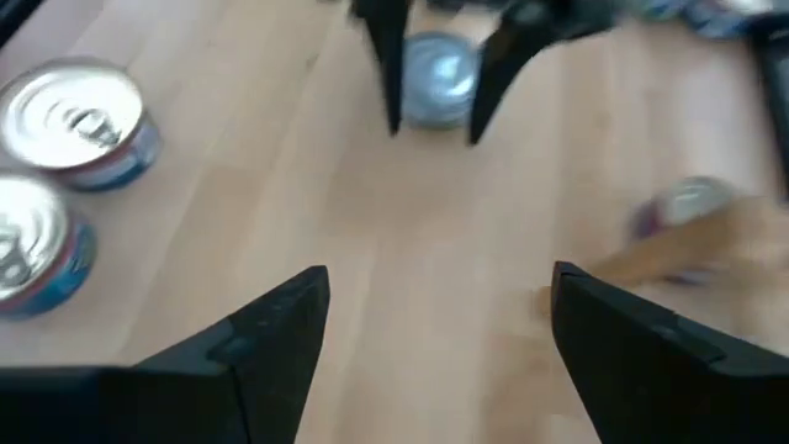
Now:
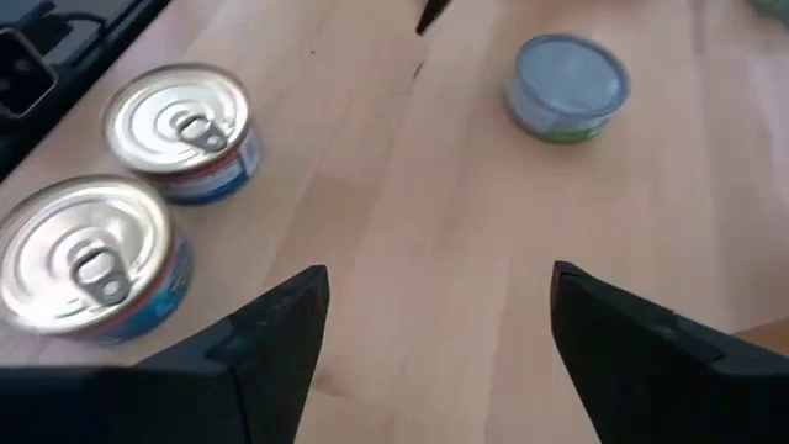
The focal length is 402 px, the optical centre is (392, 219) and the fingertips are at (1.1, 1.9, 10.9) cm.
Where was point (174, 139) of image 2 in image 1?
[67, 133]
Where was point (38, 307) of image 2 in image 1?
out of view
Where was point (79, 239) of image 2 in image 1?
out of view
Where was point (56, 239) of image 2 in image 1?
out of view
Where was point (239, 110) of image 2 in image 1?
[132, 105]
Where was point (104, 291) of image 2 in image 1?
[5, 274]
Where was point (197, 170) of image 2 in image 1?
[93, 163]
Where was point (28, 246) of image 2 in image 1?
out of view
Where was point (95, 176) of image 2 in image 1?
out of view
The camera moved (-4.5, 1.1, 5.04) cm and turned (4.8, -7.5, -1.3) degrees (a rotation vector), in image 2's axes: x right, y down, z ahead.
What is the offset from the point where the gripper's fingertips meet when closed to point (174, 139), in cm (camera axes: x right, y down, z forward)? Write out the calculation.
Match in image 1: (67, 133)
Lens distortion: small
With the camera's turn undone = (67, 133) rotated by (-4.8, 7.5, 1.3) degrees = (151, 168)
Shift in y = 168 - 139 = 29 px
Pixels from centre = 168 - 219 = -51 px
Depth = (focal length * move down - pixels from centre * move ahead) / shift = (402 * 1.1 - (-51) * 5.04) / 29 = (442.2 - (-257.04)) / 29 = 699.24 / 29 = 24.1 cm
Right of the camera = (x - centre x) * depth / focal length = (174 - 392) * 24.1 / 402 = -13.1 cm
Down from the camera = (y - centre y) * depth / focal length = (139 - 219) * 24.1 / 402 = -4.8 cm
From the fingertips = (right, down, depth) - fingertips = (-13.1, -4.8, 24.1) - (1.1, 1.9, 10.9) = (-14.2, -6.7, 13.2) cm
Between the fingers? no
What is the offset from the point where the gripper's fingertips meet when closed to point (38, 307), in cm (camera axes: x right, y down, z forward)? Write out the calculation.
Match in image 1: out of view, so can't triangulate
Depth by eye ~ 18.2 cm
Right of the camera ~ -16.2 cm
Down from the camera ~ 4.0 cm
From the fingertips = (right, down, depth) - fingertips = (-16.2, 4.0, 18.2) - (1.1, 1.9, 10.9) = (-17.3, 2.1, 7.3) cm
Between the fingers? no
